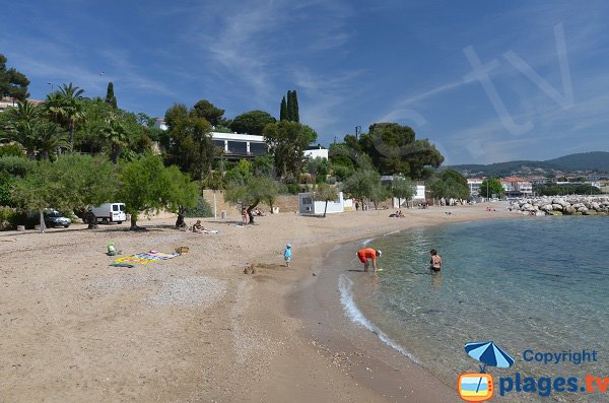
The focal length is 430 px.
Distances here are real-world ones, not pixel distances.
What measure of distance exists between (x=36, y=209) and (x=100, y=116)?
36.6m

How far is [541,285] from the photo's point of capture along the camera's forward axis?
18656mm

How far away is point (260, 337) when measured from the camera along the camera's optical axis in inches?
435

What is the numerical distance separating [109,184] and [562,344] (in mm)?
28483

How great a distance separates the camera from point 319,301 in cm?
1560

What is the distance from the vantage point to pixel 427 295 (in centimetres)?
1639

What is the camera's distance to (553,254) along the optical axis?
29.0 m

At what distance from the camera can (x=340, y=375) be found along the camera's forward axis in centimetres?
894

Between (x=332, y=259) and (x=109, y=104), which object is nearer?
(x=332, y=259)

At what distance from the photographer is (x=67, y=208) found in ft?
99.3

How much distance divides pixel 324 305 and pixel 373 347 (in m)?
4.44

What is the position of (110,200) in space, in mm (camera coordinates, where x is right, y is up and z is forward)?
(-13987, 73, 31109)

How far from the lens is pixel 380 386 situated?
8516mm

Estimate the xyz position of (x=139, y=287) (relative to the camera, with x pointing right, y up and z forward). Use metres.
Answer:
(-5.70, -2.98, 14.95)

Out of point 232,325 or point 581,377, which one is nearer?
point 581,377

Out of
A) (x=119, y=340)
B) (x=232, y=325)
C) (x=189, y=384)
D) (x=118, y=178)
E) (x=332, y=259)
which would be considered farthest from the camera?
(x=118, y=178)

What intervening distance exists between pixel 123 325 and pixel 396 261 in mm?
17440

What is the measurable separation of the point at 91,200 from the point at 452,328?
26.4m

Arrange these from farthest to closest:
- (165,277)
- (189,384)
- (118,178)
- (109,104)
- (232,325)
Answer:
1. (109,104)
2. (118,178)
3. (165,277)
4. (232,325)
5. (189,384)

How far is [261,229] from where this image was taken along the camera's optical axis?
35.4 metres

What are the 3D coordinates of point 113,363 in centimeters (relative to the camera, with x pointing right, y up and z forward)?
(-373, -317, 843)

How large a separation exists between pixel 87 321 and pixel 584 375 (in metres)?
11.7
